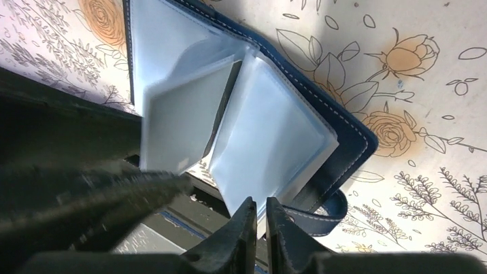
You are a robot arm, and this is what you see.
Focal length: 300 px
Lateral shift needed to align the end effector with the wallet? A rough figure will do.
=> Left: 2 centimeters.
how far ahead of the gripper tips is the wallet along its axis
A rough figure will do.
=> Approximately 5 centimeters.
